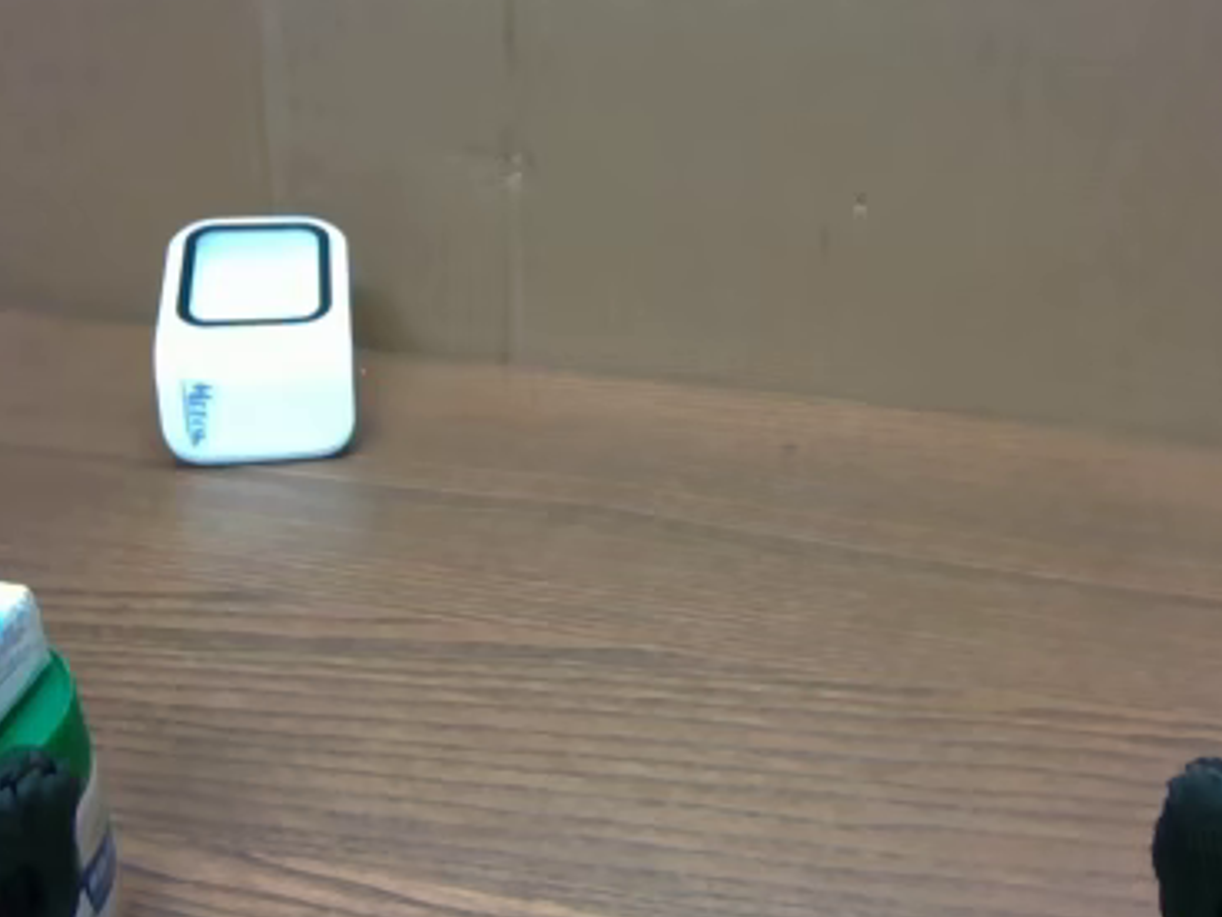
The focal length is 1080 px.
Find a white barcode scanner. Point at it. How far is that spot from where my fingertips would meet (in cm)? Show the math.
Where the fingertips would meet: pixel (642, 810), depth ≈ 9.5 cm
White barcode scanner: pixel (250, 337), depth ≈ 50.8 cm
Forward = object depth − fingertip depth = 50.8 − 9.5 = 41.3 cm
Right of the fingertips ≈ -18.6 cm
Down from the fingertips ≈ -7.1 cm
Total distance = √(forward² + right² + down²) = √(41.3² + (-18.6)² + (-7.1)²) = 45.8 cm
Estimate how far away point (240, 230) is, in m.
0.561
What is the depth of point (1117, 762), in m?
0.366
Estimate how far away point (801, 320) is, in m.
0.611
